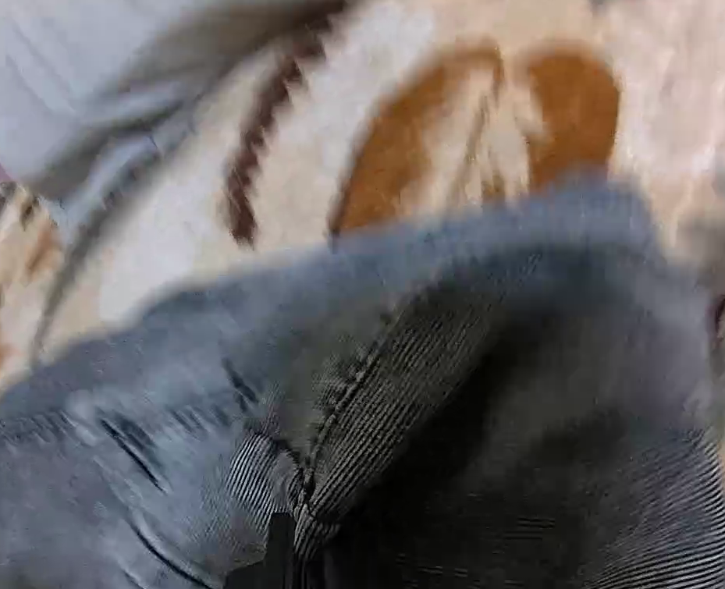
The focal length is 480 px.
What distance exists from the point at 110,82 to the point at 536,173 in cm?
25.6

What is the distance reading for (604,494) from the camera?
4.03 inches

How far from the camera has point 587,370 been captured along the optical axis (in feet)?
0.38

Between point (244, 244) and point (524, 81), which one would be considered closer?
point (524, 81)

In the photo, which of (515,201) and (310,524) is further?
(515,201)

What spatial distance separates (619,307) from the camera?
0.12 m

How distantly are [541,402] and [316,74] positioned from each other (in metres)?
0.21

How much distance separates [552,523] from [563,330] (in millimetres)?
50

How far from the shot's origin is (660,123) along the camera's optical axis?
14.3 centimetres

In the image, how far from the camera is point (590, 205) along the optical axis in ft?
0.45

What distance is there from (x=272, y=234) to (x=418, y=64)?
0.11 m

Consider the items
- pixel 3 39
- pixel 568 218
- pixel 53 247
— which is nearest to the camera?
pixel 568 218

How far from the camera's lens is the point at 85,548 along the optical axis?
0.528 ft

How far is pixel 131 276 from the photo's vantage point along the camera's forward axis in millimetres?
271

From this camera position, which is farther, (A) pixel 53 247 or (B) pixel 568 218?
(A) pixel 53 247

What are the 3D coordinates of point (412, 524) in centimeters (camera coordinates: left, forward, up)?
(-1.5, 11.7, -6.1)

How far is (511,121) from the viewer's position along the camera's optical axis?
0.17 metres

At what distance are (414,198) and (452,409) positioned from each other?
90 mm

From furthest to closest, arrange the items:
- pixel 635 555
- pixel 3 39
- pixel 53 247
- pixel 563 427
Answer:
pixel 53 247, pixel 3 39, pixel 563 427, pixel 635 555

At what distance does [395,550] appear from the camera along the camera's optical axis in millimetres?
115

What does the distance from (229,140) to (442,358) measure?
20.5 centimetres

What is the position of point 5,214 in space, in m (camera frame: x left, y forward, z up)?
(0.420, 0.458, 0.123)

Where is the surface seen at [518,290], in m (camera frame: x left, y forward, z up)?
(-0.044, 0.130, 0.002)
